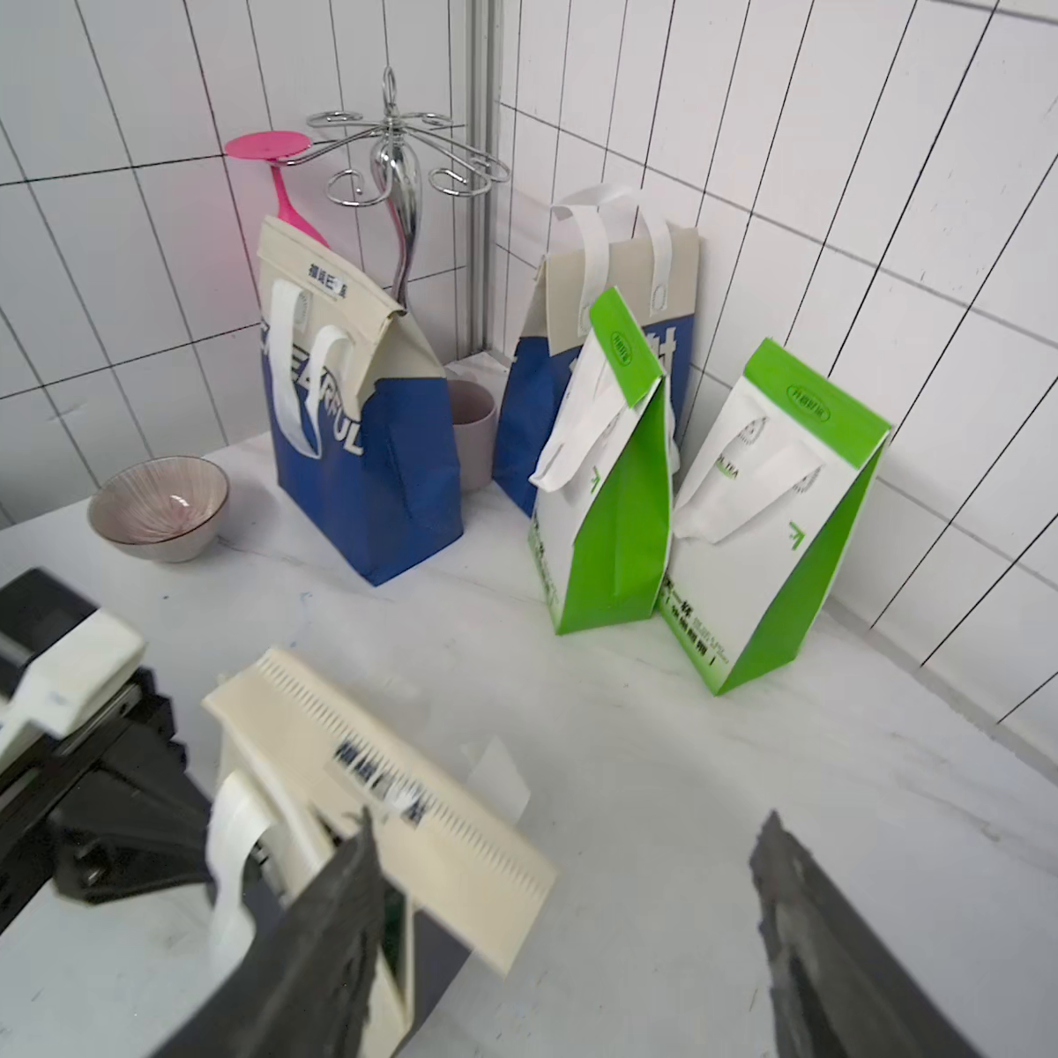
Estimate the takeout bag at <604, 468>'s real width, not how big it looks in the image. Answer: 10.4 centimetres.
